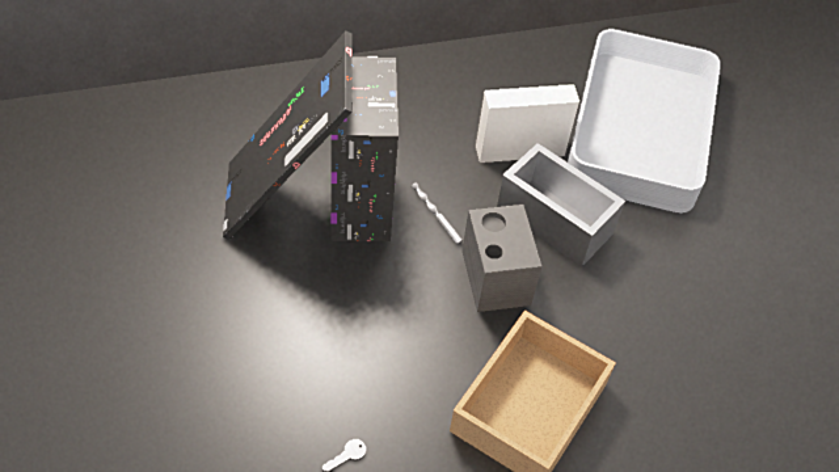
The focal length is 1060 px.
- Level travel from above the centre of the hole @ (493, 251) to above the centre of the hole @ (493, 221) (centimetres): 3.6
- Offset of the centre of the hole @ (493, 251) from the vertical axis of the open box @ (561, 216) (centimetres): 12.2
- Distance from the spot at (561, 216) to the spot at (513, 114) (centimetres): 12.8
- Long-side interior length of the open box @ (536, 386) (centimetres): 11.9
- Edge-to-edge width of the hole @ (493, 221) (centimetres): 2.4
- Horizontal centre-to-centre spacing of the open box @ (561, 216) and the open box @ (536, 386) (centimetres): 22.7
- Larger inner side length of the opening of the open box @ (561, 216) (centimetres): 9.9
